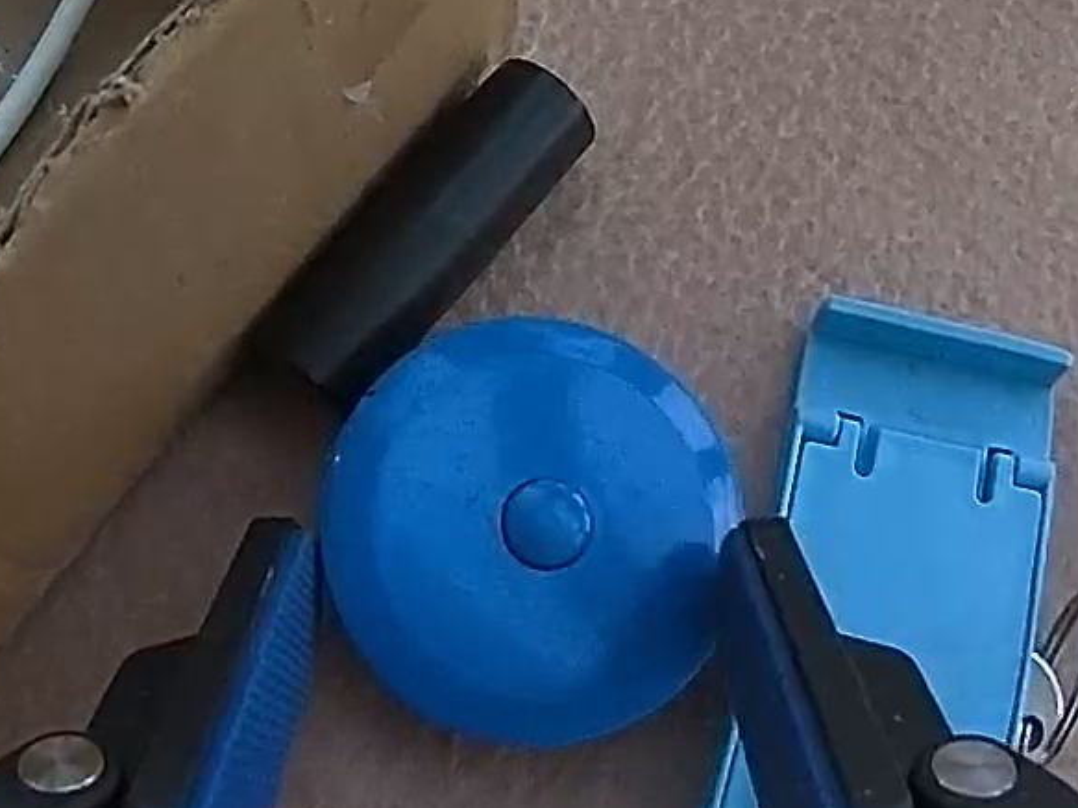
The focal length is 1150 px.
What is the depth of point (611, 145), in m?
0.163
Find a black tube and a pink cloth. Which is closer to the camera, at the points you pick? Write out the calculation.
Black tube: pixel (441, 224), depth ≈ 14.3 cm
Pink cloth: pixel (1065, 8), depth ≈ 17.5 cm
Depths: 14.3 < 17.5
Answer: black tube
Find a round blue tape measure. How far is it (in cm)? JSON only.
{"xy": [533, 529], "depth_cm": 11.7}
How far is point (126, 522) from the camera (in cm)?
14.0
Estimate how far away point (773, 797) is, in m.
0.089
